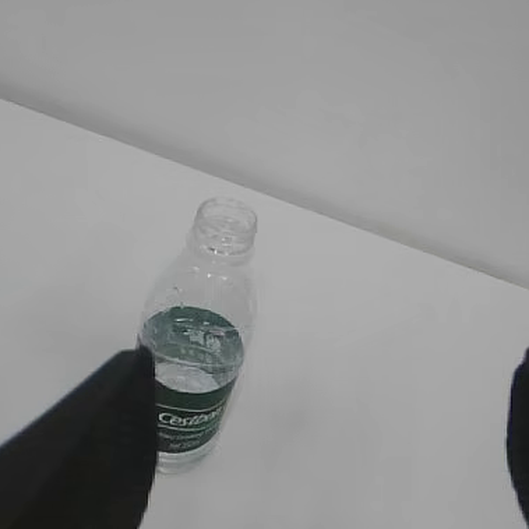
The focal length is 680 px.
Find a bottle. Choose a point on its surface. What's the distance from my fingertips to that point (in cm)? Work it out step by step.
Where the fingertips would meet: pixel (330, 373), depth ≈ 12.1 cm
Bottle: pixel (198, 317), depth ≈ 34.1 cm
Ahead = object depth − fingertip depth = 34.1 − 12.1 = 22.0 cm
Right of the fingertips ≈ -6.8 cm
Down from the fingertips ≈ 1.8 cm
Straight-line distance = √(ahead² + right² + down²) = √(22.0² + (-6.8)² + 1.8²) = 23.1 cm
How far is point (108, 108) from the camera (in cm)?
65.9
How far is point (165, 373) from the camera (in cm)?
35.2
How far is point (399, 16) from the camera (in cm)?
54.6
